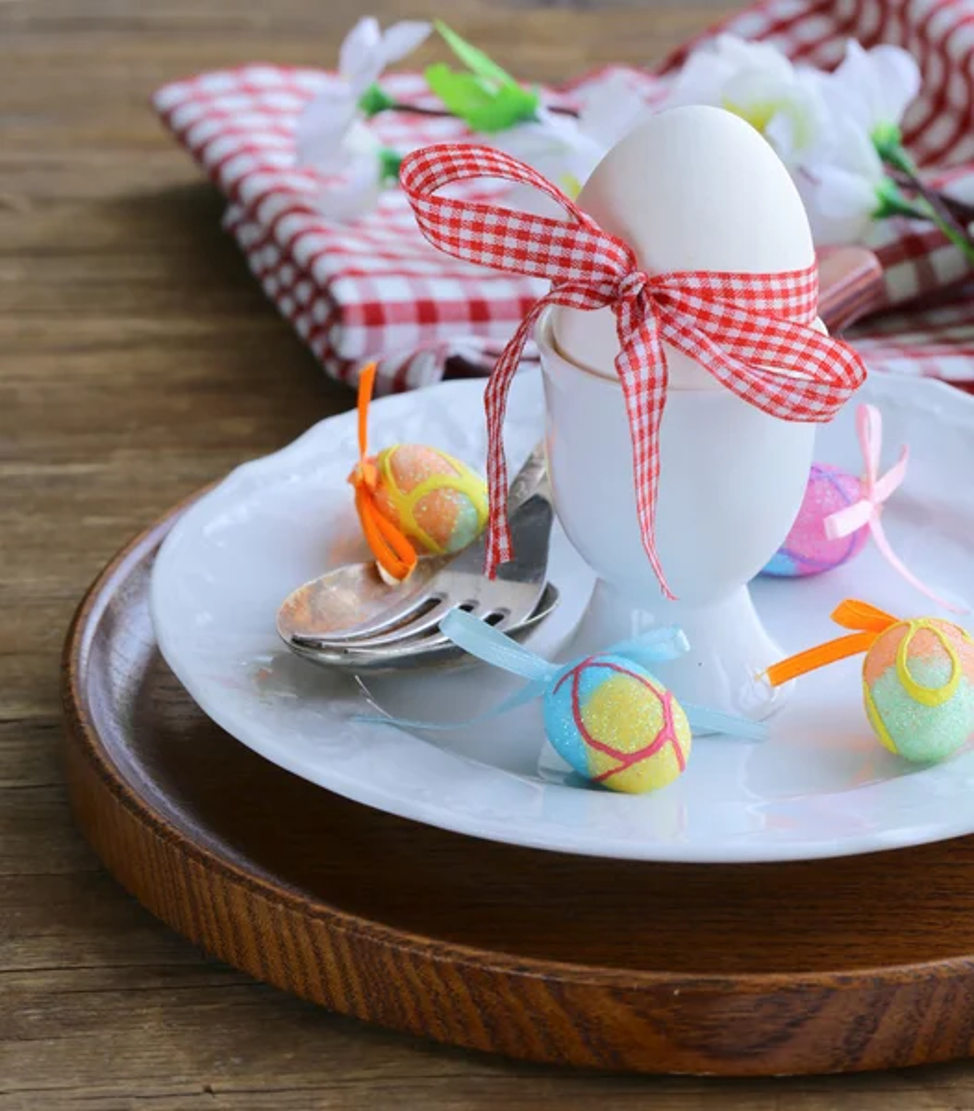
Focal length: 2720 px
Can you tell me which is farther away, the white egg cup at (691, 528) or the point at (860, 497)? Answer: point at (860, 497)
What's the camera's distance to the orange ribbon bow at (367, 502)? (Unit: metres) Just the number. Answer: 0.568
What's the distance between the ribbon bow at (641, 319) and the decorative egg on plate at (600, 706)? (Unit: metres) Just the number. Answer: 0.070
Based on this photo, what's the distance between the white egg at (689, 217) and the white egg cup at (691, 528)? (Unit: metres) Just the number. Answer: 0.059
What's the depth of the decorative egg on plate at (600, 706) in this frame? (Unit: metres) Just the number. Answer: 0.489
